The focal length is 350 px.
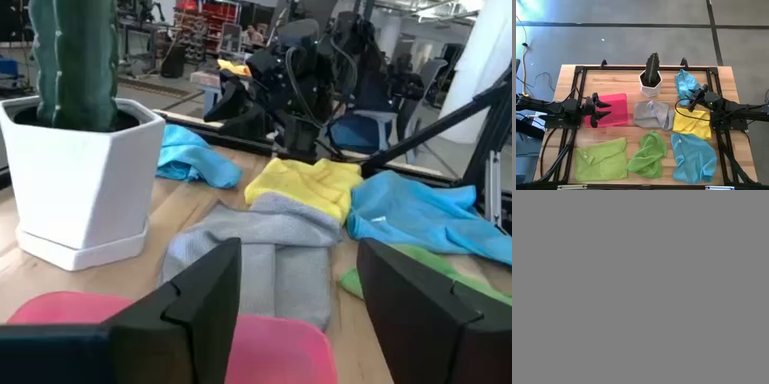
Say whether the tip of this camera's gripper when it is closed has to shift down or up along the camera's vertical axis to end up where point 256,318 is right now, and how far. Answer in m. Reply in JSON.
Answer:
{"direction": "down", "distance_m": 0.067}

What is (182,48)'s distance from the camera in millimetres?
4496

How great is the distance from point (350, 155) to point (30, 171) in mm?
601

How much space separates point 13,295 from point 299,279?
0.859 feet

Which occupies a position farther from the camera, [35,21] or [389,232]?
[389,232]

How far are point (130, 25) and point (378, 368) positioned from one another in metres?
4.949

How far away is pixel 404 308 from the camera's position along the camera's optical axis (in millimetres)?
75

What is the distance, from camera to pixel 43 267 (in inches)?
13.28

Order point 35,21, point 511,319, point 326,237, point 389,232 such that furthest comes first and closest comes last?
point 389,232 → point 326,237 → point 35,21 → point 511,319

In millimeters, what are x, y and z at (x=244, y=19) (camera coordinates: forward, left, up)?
(4272, 131, 2123)

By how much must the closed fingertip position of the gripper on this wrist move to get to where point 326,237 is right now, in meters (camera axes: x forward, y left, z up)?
(0.325, -0.073, -0.037)

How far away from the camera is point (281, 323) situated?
238 millimetres

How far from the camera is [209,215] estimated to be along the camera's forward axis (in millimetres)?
471

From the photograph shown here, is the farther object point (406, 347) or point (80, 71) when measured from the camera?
point (80, 71)

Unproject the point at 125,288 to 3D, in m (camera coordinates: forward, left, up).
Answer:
(0.327, 0.121, -0.090)

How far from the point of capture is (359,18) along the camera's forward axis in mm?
714

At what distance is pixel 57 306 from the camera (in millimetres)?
223

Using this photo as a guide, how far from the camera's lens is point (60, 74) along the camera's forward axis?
29.2 centimetres

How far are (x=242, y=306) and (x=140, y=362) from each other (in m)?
0.289

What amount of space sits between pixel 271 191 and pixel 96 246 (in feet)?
0.790

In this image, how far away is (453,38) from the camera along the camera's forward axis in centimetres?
395.6

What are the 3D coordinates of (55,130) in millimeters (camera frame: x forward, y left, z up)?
(278, 157, 48)

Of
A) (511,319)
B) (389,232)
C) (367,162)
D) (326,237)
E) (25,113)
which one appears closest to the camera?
(511,319)

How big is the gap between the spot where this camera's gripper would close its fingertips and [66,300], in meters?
0.186

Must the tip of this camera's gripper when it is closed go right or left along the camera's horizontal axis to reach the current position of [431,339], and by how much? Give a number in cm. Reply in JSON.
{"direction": "right", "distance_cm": 1.8}

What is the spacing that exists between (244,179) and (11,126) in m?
0.379
